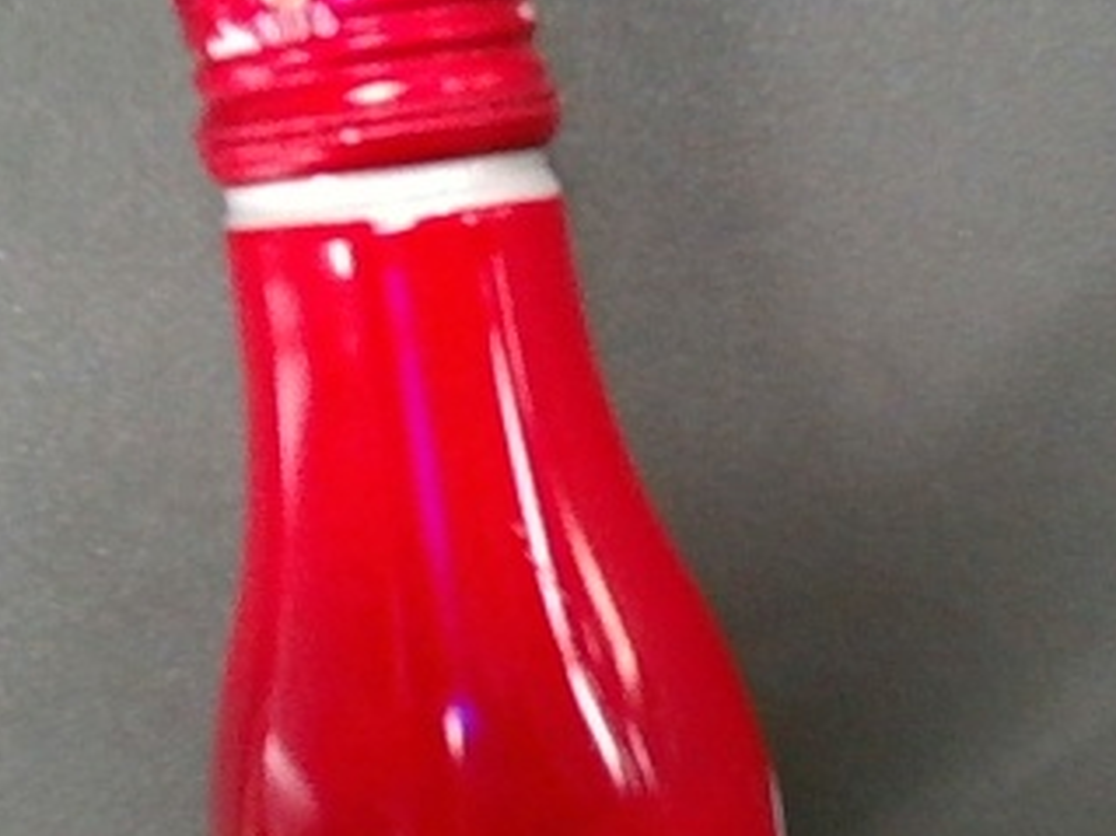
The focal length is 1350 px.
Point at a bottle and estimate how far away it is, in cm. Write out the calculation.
Pixel: (498, 816)
Edges: (231, 647), (705, 608)
Apparent size = √((705 - 231)² + (647 - 608)²) = 476 px
Actual size ≈ 4.4 cm
Depth = focal length × actual size / apparent size = 1350 × 4.4 / 476 = 12.5 cm
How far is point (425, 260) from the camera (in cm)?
11.5
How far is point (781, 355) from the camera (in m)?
0.145
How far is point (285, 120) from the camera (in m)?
0.110
